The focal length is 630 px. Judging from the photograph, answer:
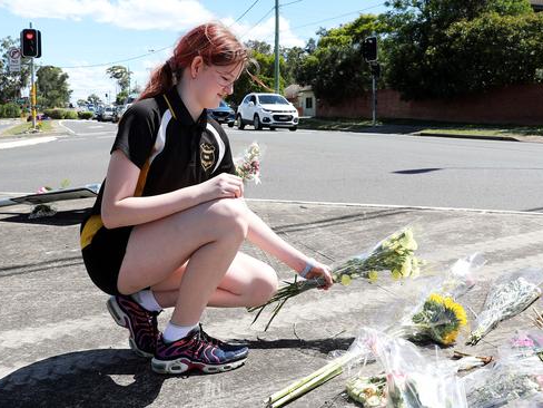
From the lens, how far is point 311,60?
4692 cm

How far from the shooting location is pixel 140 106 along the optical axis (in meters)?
2.43

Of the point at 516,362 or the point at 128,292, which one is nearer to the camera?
the point at 516,362

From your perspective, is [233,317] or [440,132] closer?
[233,317]

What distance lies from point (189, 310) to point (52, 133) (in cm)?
2601

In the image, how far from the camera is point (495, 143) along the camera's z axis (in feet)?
63.0

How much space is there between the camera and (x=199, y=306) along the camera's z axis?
2.50 m

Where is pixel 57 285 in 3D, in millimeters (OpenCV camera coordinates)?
(-1298, 496, 3810)

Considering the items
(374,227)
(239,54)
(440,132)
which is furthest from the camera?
(440,132)

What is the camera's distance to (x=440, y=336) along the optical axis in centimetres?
277

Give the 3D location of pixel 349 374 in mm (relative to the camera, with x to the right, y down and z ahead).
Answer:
(312, 675, 2494)

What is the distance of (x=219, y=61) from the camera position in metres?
2.49

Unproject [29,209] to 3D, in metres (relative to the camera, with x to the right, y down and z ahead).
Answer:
(-2.50, 0.05, 6.48)

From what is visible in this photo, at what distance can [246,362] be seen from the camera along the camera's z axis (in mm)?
2681

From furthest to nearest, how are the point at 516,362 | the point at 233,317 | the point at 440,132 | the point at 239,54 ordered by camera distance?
the point at 440,132 > the point at 233,317 > the point at 239,54 > the point at 516,362

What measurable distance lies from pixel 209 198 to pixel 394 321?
3.65 ft

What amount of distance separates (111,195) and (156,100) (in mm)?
439

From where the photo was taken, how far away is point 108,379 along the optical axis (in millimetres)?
2513

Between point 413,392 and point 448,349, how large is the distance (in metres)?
0.87

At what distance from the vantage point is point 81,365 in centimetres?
266

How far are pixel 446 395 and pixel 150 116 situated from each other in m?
1.45

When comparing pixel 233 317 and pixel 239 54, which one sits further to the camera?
pixel 233 317

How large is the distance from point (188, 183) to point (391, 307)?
3.65 feet
